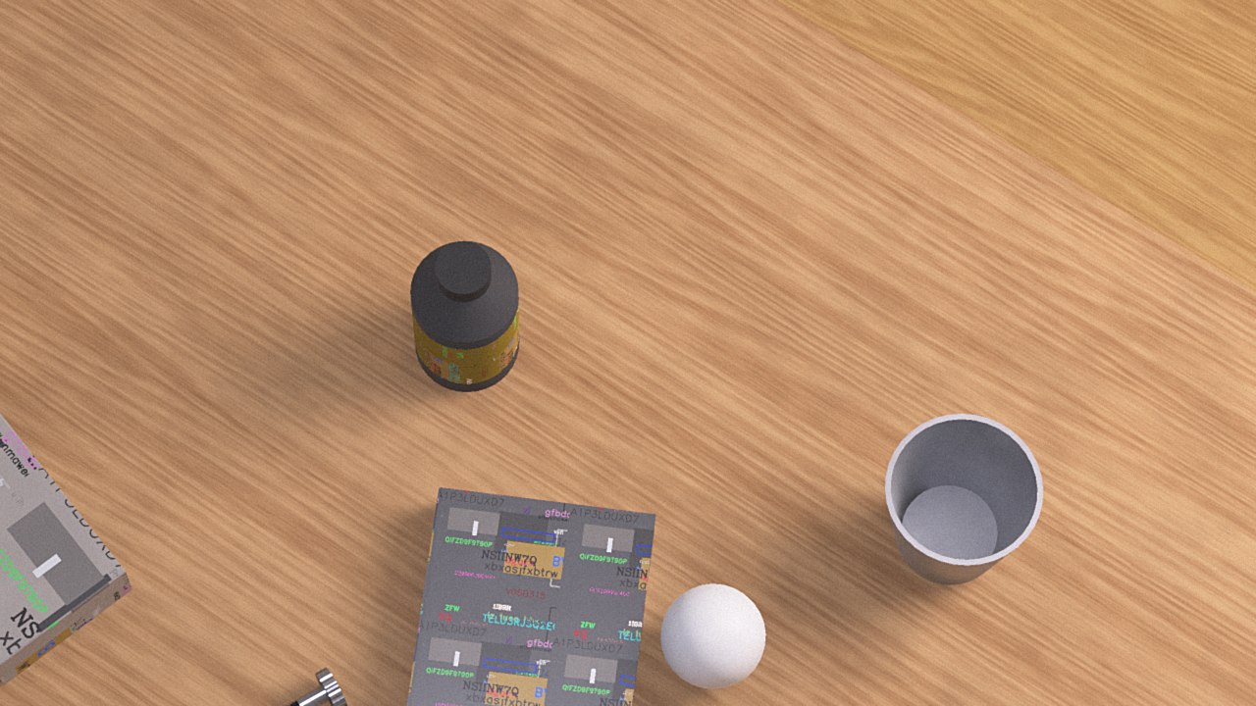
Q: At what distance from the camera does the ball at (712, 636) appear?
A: 6.9 feet
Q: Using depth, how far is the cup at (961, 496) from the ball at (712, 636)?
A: 0.6 feet
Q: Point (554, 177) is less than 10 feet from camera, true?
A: yes
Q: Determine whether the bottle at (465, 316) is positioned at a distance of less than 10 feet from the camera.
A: yes
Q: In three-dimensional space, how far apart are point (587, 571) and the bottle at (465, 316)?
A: 0.5 feet
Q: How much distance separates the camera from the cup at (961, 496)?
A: 7.2 feet
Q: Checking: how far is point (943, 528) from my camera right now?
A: 7.1 feet
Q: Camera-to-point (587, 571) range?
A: 7.0 feet
